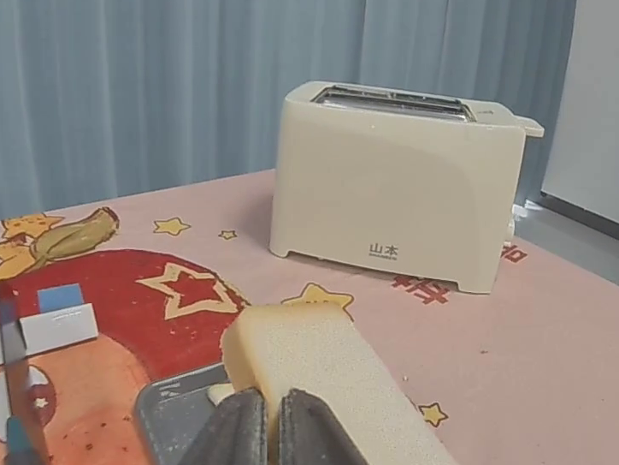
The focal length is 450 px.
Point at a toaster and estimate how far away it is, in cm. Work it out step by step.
Location: (387, 180)
Edge pixels: (277, 158), (513, 203)
Size in pixels = √((513 − 277)² + (203 − 158)²) = 240 px
Actual size ≈ 21.7 cm
Depth = focal length × actual size / size in pixels = 450 × 21.7 / 240 = 40.7 cm
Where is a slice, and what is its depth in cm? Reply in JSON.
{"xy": [279, 348], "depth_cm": 9.0}
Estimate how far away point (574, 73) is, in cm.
210.4
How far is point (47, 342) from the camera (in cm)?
29.9
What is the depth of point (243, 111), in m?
1.223
